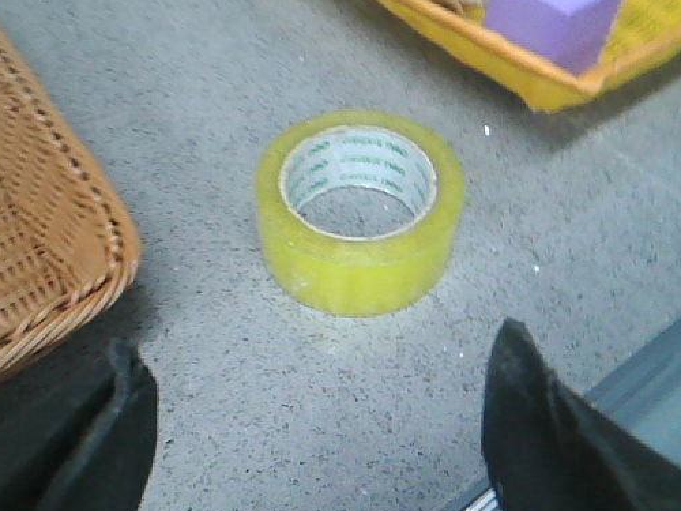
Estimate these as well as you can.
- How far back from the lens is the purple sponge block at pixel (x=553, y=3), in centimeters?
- about 39.3 centimeters
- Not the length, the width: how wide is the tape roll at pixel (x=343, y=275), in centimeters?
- about 10.1 centimeters
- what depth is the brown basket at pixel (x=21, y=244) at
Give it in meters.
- about 0.360 meters
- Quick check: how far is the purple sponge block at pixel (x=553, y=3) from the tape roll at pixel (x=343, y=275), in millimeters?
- about 211 millimeters
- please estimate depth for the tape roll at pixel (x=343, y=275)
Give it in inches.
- about 12.7 inches
